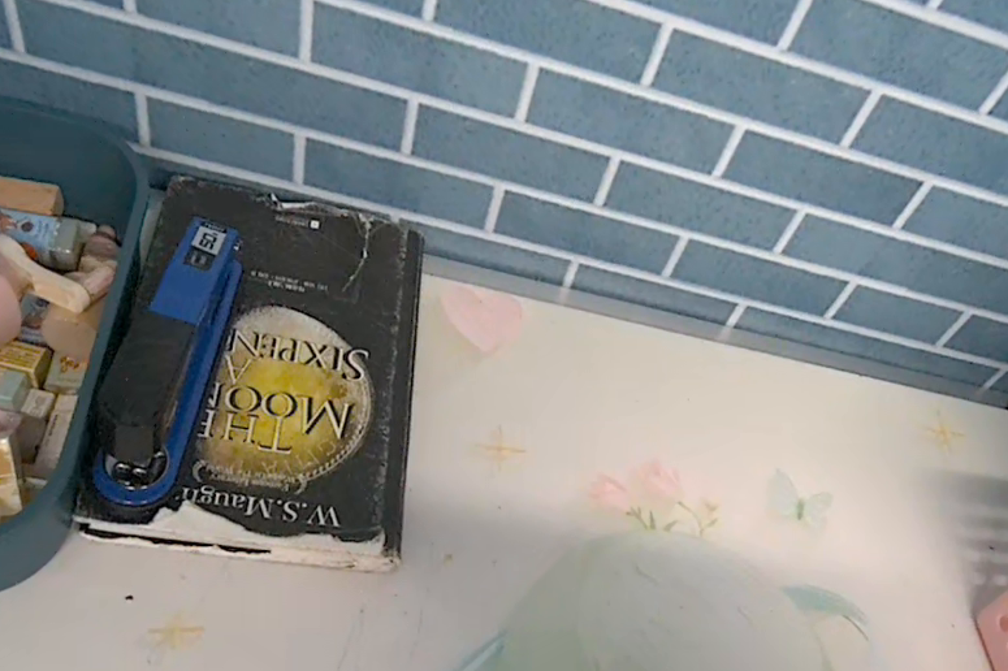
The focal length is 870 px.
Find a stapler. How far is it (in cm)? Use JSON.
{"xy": [161, 369], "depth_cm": 38.9}
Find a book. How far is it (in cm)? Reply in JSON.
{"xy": [291, 484], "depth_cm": 43.7}
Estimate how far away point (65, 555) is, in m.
0.408
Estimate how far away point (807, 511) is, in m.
0.546
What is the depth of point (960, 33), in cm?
45.0
